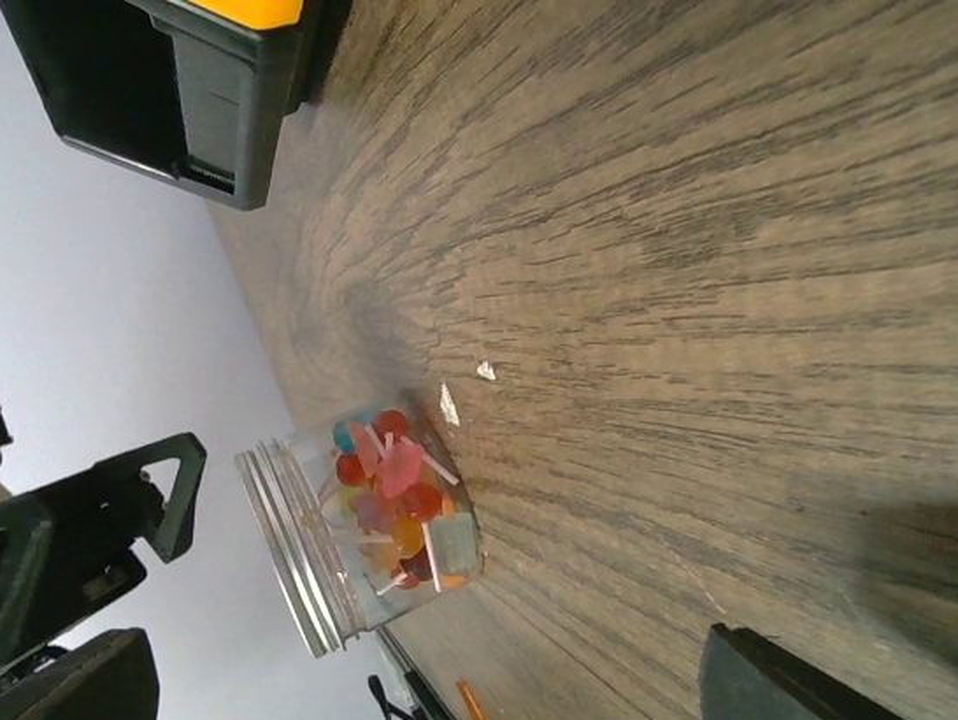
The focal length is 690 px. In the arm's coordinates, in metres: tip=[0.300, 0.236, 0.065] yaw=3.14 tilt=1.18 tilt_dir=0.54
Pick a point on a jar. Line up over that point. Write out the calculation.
Jar: at (358, 499)
Spot straight below the gripper: (734, 520)
Offset right in the picture: about -0.093 m
Offset up in the picture: about -0.111 m (as if seen from straight overhead; perspective puts the point's pixel above the landing spot)
Picture right, in the arm's axes = (cos(yaw), sin(yaw)) = (cos(3.14), sin(3.14)) = (-1.000, 0.002)
Picture up, in the arm's axes = (-sin(yaw), cos(yaw)) = (-0.002, -1.000)
Move = offset right * picture right + offset up * picture up = -0.093 * (-1.000, 0.002) + (-0.111) * (-0.002, -1.000) = (0.093, 0.111) m
New position = tip + move = (0.300, 0.236) + (0.093, 0.111) = (0.393, 0.347) m
Distance to move = sqrt(0.093^2 + 0.111^2) = 0.145 m
Lined up before the move (within 0.02 m)? 0.145 >= 0.02, so no
